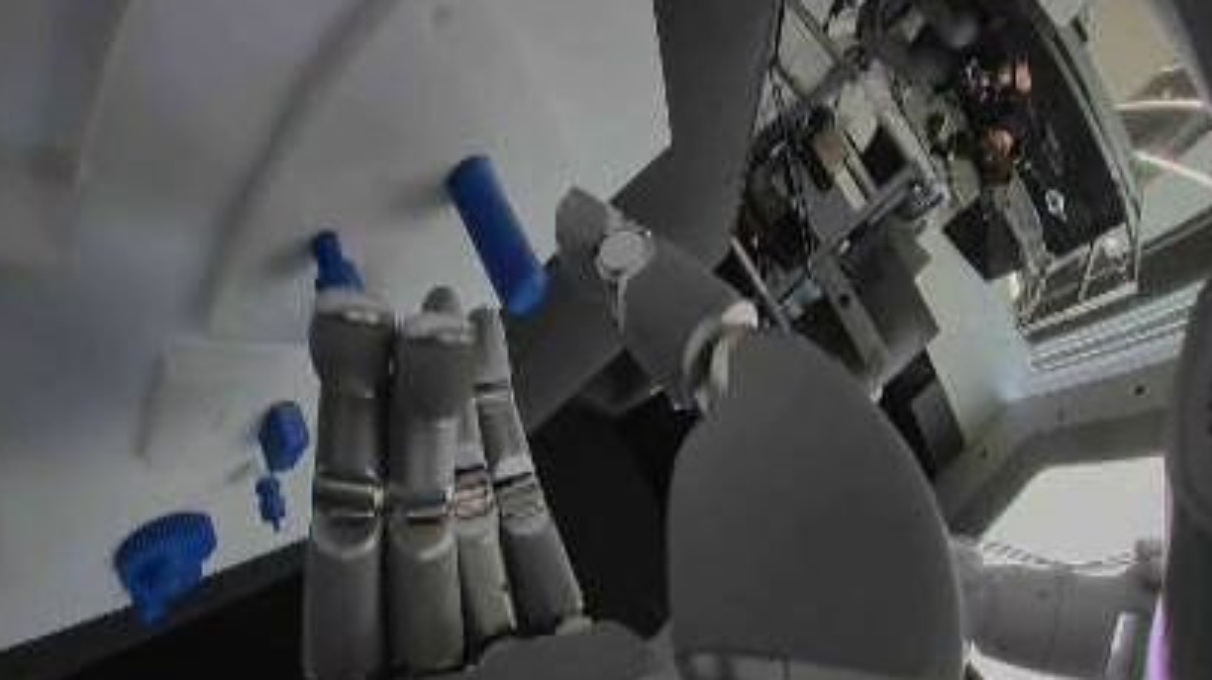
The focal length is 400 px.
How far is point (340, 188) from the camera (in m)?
0.091
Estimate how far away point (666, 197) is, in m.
0.262
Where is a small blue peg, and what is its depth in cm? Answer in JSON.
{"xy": [331, 259], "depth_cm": 9.4}
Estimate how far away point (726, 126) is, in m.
0.224
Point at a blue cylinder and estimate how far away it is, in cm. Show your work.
Position in the image: (497, 233)
Edge pixels: (461, 163), (534, 309)
Size in pixels = √((534 - 461)² + (309 - 163)²) = 163 px
Actual size ≈ 4.5 cm
Depth = focal length · actual size / size in pixels = 400 · 4.5 / 163 = 11.0 cm
